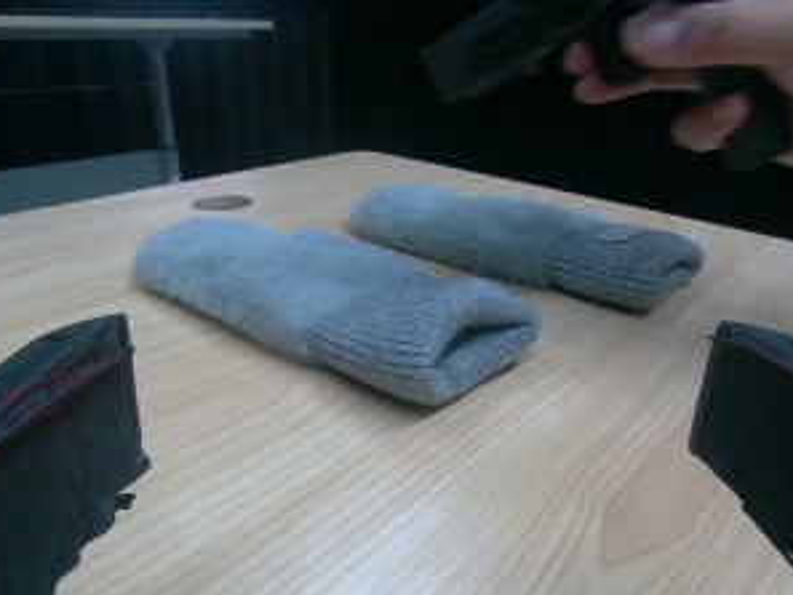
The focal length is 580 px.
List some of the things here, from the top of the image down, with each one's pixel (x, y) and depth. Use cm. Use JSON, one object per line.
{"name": "gray fuzzy mitten", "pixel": [513, 241], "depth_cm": 33.8}
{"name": "gray fuzzy mitten", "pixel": [367, 313], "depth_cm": 23.4}

